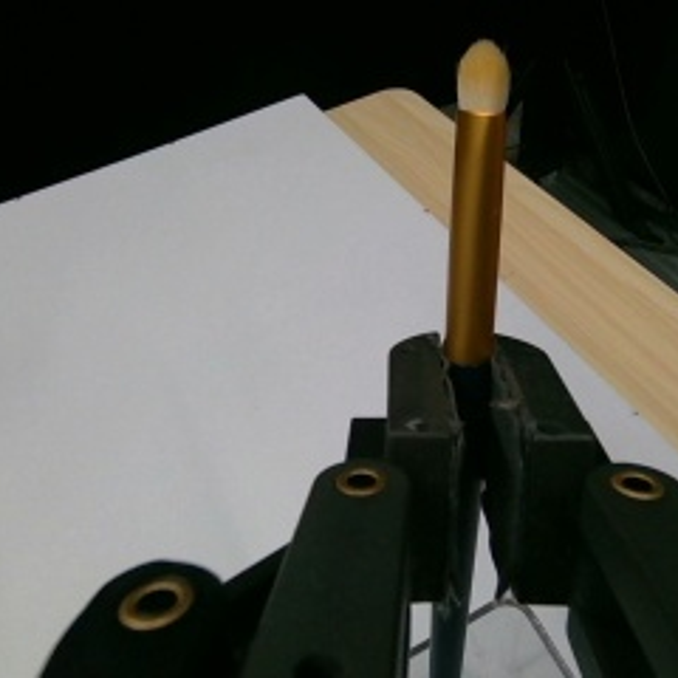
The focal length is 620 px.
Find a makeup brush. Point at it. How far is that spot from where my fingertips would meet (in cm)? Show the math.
Where the fingertips would meet: at (448, 375), depth ≈ 11.2 cm
Makeup brush: at (470, 340), depth ≈ 9.3 cm
Ahead = object depth - fingertip depth = 9.3 - 11.2 = -1.9 cm
Right of the fingertips ≈ 0.2 cm
Down from the fingertips ≈ -0.6 cm
Straight-line distance = sqrt(ahead^2 + right^2 + down^2) = sqrt((-1.9)^2 + 0.2^2 + (-0.6)^2) = 2.0 cm
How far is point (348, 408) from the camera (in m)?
0.325
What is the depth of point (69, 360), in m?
0.365
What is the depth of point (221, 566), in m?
0.276
